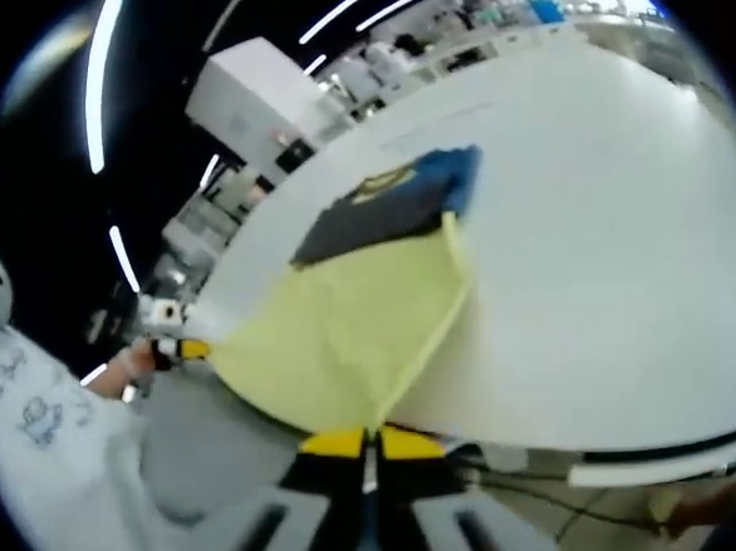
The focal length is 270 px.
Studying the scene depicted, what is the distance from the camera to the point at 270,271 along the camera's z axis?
600 millimetres

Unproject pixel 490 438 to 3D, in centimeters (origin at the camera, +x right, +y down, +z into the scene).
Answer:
(7.7, 9.9, 12.7)

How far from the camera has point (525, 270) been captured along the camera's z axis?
0.183m

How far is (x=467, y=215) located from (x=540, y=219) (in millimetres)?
84

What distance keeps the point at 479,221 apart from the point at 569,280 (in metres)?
0.119

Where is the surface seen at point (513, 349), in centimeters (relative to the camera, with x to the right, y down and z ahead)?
(9.9, 4.8, 15.5)

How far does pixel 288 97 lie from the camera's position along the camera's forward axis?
2.491 m

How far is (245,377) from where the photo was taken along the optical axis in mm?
267

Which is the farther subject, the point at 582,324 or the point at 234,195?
the point at 234,195

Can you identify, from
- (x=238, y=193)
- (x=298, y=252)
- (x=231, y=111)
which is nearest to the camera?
(x=298, y=252)

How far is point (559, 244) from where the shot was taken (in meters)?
0.173

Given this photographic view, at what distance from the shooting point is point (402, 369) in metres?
0.179

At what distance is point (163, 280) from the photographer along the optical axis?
4634mm

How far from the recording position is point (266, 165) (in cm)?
302.3

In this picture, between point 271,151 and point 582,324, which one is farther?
point 271,151

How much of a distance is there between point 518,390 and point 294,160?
2980mm

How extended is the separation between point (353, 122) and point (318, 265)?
3.060m

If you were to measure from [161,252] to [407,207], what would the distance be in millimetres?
6435

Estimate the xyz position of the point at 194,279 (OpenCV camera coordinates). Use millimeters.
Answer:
(-3973, -18, 5094)

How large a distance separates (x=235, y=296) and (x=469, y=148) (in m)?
0.713

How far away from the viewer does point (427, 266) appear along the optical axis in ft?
0.771

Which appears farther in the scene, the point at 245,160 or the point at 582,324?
the point at 245,160

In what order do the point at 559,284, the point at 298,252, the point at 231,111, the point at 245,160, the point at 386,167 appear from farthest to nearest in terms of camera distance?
1. the point at 245,160
2. the point at 231,111
3. the point at 386,167
4. the point at 298,252
5. the point at 559,284
